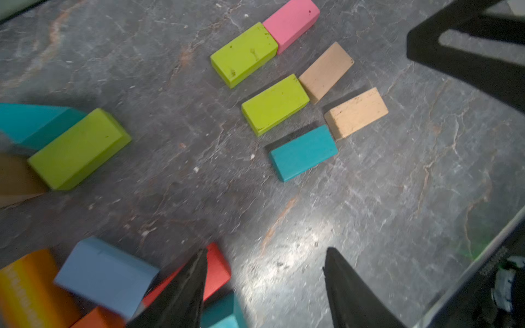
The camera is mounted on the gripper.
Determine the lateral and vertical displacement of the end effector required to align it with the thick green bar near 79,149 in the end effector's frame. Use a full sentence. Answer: The in-plane displacement from the gripper axis to the thick green bar near 79,149 amounts to 142mm to the left and 31mm up.
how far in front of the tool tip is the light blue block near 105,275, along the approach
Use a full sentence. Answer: The forward distance from the fingertips along the gripper's pointing direction to the light blue block near 105,275 is 21mm.
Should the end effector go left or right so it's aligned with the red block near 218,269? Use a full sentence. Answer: Relative to the end effector, the red block near 218,269 falls on the left.
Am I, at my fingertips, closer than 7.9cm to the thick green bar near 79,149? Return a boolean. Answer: false
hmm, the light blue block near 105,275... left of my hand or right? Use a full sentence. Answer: The light blue block near 105,275 is positioned to the gripper's left.
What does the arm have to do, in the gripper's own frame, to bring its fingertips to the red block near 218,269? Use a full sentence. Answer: The fingertips will meet the red block near 218,269 after a gripper-frame move of 37mm to the left, 50mm down and 30mm forward.
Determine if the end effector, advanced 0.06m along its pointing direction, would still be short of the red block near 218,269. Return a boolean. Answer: false
